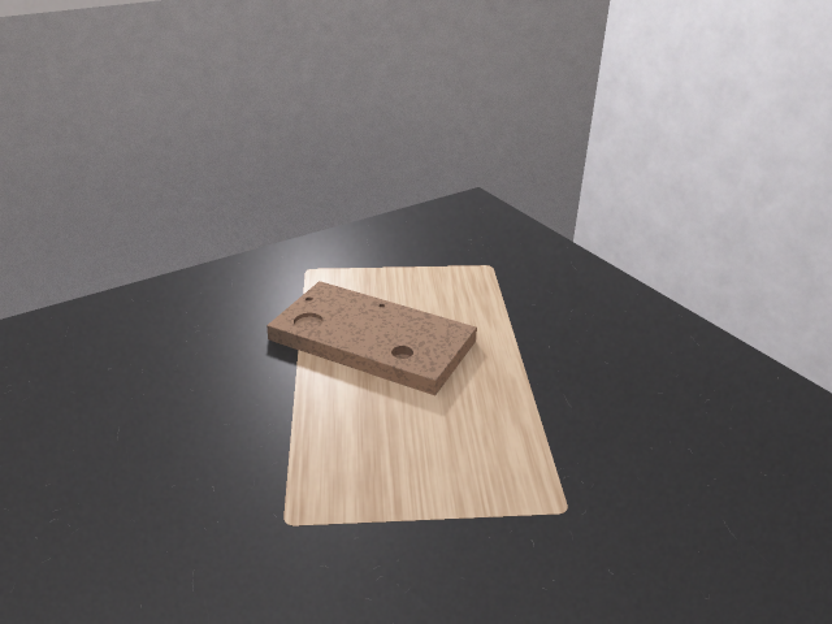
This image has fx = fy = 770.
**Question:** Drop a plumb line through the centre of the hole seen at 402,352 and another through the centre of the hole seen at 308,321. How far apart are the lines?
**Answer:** 11 centimetres.

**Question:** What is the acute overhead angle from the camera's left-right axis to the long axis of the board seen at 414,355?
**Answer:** 27 deg.

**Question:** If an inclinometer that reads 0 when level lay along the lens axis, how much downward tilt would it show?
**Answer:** 34 deg.

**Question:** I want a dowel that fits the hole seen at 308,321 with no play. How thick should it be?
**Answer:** 3 centimetres.

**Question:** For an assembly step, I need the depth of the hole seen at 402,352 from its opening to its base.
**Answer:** 1 centimetre.

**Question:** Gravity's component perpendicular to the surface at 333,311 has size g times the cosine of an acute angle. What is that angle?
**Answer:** 0 deg.

